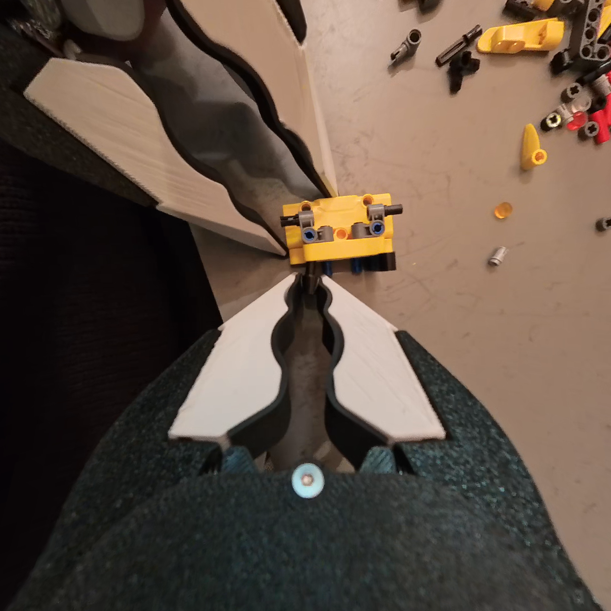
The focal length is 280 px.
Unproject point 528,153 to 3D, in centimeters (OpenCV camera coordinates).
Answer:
(11.7, -8.0, 14.1)

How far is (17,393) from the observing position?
141 mm

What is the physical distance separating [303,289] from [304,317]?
1.7cm

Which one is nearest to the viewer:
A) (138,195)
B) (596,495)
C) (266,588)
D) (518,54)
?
(266,588)

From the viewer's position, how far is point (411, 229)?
5.98 inches

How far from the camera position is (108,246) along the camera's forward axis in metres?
0.16

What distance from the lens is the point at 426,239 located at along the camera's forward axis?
0.15m

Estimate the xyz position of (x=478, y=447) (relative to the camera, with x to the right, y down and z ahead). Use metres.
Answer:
(0.038, 0.031, 0.060)

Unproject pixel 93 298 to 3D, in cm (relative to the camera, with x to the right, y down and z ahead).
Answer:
(-12.1, -0.4, 16.3)

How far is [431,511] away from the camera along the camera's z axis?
0.155ft

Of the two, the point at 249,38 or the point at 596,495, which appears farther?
the point at 596,495

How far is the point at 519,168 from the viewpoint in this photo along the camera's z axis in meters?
0.15

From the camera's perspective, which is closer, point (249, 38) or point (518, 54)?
point (249, 38)

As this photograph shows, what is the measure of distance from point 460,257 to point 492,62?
0.10 meters

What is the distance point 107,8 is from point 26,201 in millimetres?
103

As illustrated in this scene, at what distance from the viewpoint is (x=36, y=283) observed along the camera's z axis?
0.14 meters

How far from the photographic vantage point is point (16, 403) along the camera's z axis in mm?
141

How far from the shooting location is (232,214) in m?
0.12

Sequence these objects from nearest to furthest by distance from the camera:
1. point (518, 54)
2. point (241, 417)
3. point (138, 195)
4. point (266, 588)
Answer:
point (266, 588) < point (241, 417) < point (138, 195) < point (518, 54)

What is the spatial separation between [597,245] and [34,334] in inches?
11.95

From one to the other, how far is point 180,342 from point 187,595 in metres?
0.16

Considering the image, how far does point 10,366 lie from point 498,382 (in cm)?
25.5

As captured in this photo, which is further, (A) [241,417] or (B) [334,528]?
(A) [241,417]
